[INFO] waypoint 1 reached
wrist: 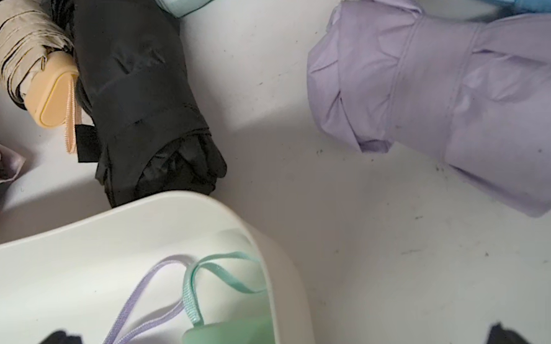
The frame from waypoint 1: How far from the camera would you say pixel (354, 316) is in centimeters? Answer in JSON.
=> {"value_cm": 22.6}
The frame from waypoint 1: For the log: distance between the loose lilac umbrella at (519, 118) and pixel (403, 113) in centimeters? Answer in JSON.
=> {"value_cm": 5.0}
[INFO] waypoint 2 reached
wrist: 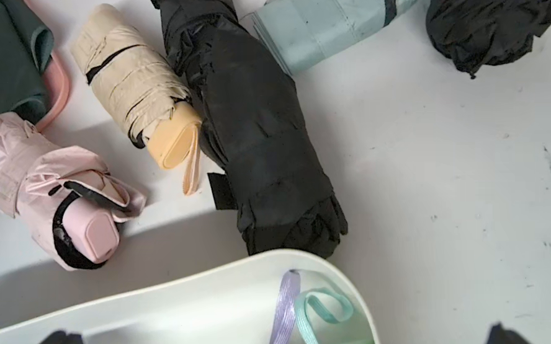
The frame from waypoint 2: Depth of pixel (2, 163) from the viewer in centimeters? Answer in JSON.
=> {"value_cm": 35.6}
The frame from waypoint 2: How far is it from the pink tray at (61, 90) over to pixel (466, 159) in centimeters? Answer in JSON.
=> {"value_cm": 38.8}
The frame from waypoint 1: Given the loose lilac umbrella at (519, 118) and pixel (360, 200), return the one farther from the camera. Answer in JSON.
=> {"value": "pixel (360, 200)"}
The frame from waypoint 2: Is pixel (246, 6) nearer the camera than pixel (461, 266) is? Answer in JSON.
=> {"value": false}
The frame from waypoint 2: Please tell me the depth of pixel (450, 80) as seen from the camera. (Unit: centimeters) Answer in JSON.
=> {"value_cm": 31.5}
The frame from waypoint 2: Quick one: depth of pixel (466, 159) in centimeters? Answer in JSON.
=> {"value_cm": 29.8}
